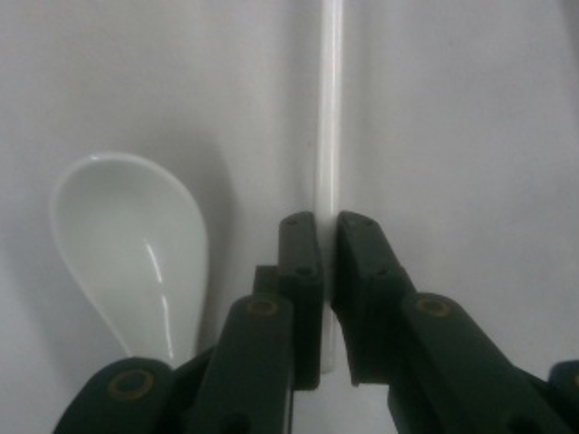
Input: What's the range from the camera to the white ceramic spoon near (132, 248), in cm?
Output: 11.4 centimetres.
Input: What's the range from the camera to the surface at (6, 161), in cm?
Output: 12.3 centimetres.
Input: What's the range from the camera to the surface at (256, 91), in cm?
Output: 12.3 centimetres.
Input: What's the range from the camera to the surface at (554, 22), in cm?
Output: 12.3 centimetres.
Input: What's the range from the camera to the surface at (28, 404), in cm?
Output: 13.5 centimetres.
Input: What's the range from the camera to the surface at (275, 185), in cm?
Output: 12.7 centimetres.
